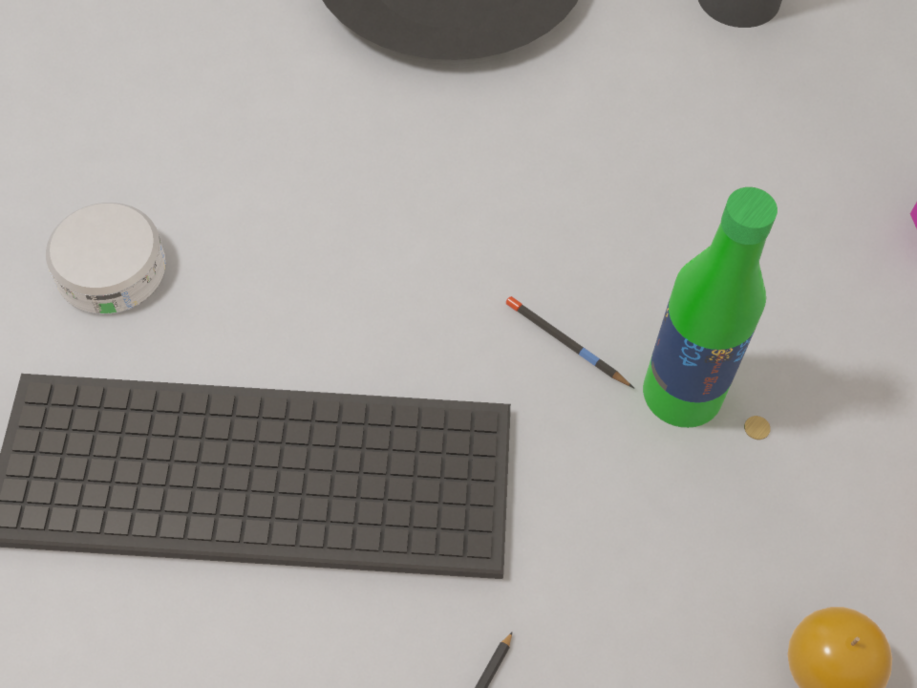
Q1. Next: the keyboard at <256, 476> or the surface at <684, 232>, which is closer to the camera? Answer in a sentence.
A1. The keyboard at <256, 476> is closest.

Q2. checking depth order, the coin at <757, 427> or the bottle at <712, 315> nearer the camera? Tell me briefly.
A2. The bottle, by the look of it.

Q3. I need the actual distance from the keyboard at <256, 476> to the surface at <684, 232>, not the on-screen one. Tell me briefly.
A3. Looks like 39.3 cm.

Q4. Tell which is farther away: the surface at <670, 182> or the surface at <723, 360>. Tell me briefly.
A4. Probably the surface at <670, 182>.

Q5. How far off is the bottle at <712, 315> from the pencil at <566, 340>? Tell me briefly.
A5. About 17.2 cm apart.

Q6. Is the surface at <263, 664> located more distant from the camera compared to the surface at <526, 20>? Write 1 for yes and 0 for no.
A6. 0

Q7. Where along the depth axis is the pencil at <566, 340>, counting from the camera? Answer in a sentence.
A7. The pencil at <566, 340> sits about 96.4 cm away.

